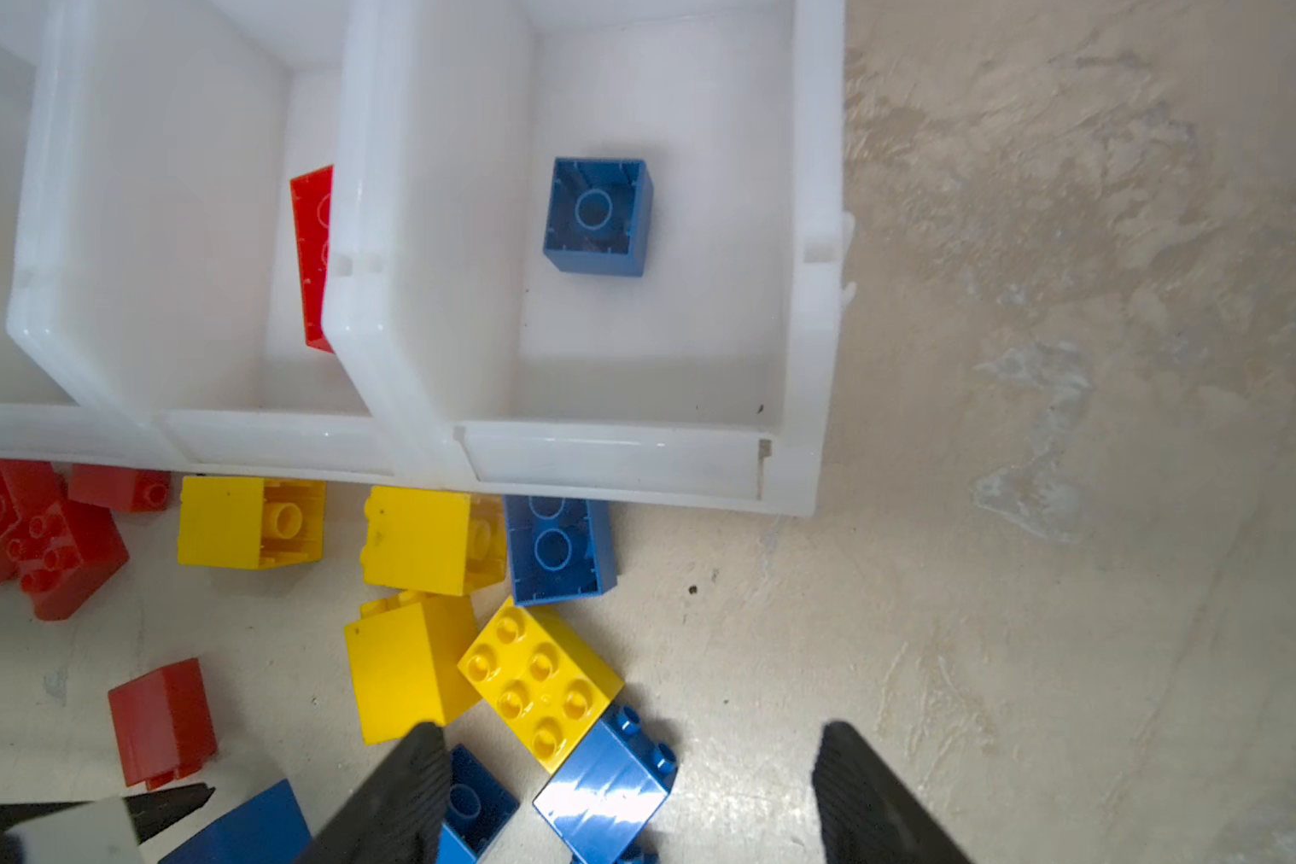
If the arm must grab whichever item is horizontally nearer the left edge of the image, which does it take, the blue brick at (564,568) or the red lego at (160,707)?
The red lego.

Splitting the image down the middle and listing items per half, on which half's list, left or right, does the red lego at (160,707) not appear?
Right.

